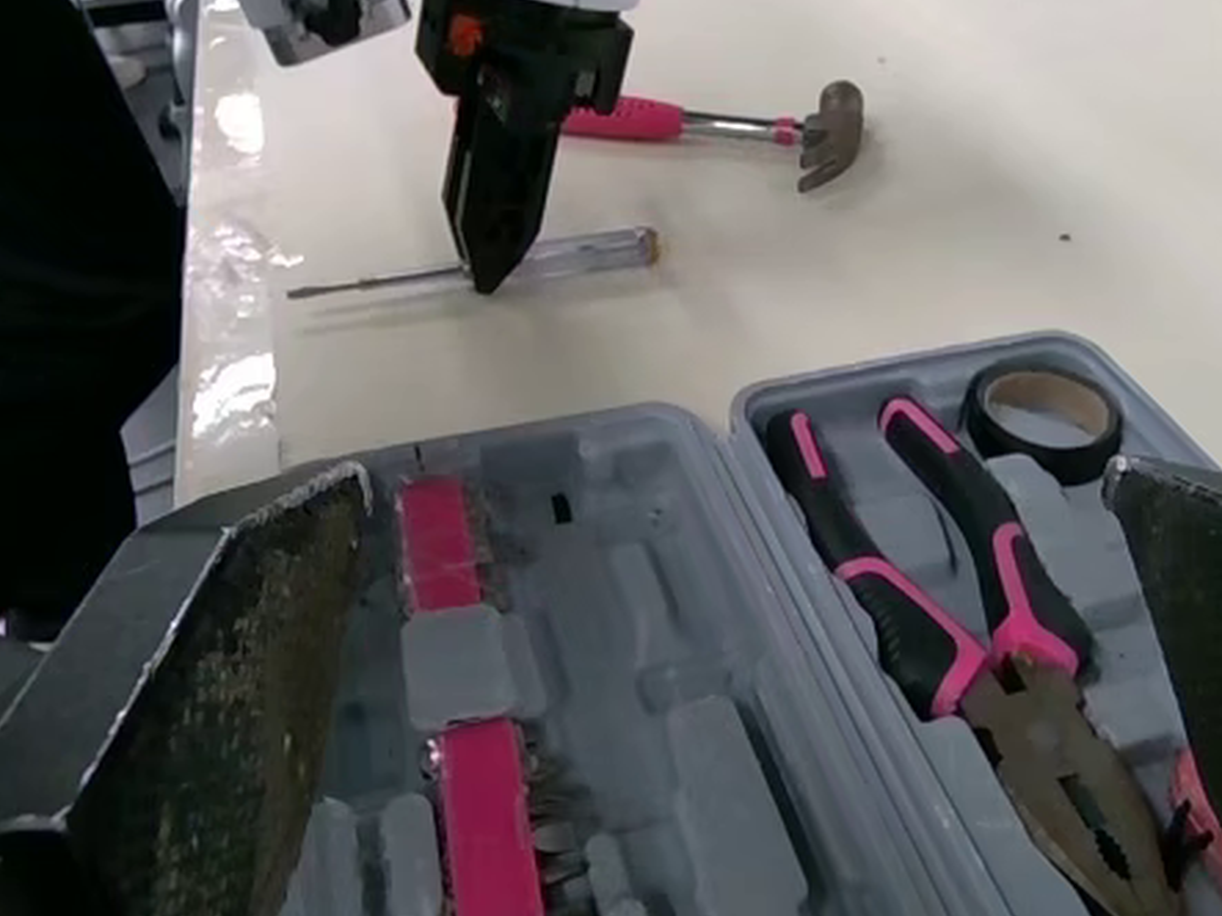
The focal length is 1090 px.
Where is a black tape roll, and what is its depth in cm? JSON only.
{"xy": [1024, 387], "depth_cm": 30.6}
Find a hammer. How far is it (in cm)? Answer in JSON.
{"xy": [828, 139], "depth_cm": 43.7}
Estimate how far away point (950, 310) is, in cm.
36.6
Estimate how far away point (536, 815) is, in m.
0.219
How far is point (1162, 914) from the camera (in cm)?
19.7
